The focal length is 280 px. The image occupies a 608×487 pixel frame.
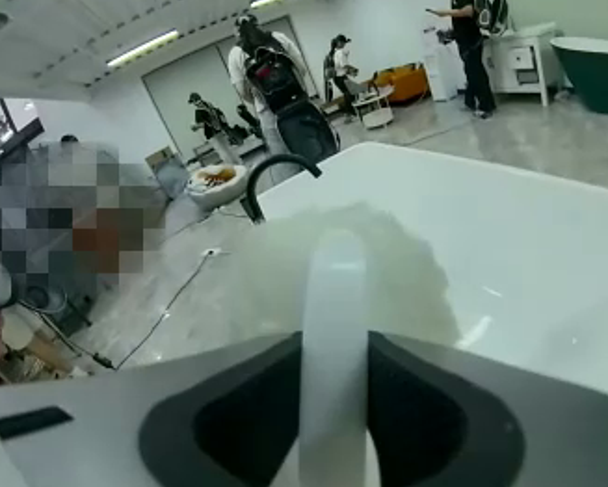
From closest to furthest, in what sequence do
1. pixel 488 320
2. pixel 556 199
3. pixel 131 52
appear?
pixel 556 199
pixel 488 320
pixel 131 52

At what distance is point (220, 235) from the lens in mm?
2745

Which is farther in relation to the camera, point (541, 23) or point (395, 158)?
point (541, 23)

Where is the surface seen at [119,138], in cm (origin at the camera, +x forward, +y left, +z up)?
(493.9, 375.7, 197.5)

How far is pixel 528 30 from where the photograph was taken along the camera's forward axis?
5.862ft

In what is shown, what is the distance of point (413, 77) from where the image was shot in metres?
3.850

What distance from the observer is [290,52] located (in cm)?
164.2

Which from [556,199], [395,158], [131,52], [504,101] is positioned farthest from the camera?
[131,52]

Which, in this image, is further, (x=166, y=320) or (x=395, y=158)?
(x=166, y=320)

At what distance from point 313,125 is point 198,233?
6.195 ft

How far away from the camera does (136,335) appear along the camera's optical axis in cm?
190.2

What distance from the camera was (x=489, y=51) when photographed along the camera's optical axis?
2149 mm

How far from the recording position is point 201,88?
16.632 ft

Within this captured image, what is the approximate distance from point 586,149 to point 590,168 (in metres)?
0.274

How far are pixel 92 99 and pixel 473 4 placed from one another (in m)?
6.445

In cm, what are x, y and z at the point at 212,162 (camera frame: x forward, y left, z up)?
(545.9, 187.5, 159.7)

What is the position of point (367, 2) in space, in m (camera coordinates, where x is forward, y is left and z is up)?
(3.843, -1.059, 4.300)

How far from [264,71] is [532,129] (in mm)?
2238

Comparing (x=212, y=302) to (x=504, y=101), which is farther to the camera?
(x=504, y=101)

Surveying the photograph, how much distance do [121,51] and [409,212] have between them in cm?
469.1

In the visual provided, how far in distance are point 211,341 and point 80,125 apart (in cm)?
570.0

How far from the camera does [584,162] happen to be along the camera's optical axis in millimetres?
1225

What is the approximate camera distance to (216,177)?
11.952 feet
